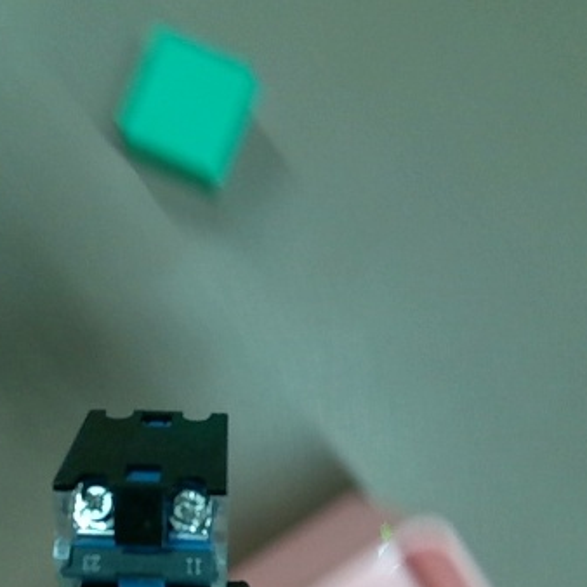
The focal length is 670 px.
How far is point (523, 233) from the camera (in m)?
0.354
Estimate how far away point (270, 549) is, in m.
0.364
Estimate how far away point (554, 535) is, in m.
0.366
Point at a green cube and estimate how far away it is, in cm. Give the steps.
Position in the image: (183, 115)
Edge pixels: (130, 82), (243, 131)
Size in pixels = sqrt((243 - 130)^2 + (131 - 82)^2) = 123 px
Actual size ≈ 5.5 cm
Distance = focal length * actual size / size in pixels = 670 * 5.5 / 123 = 30.0 cm
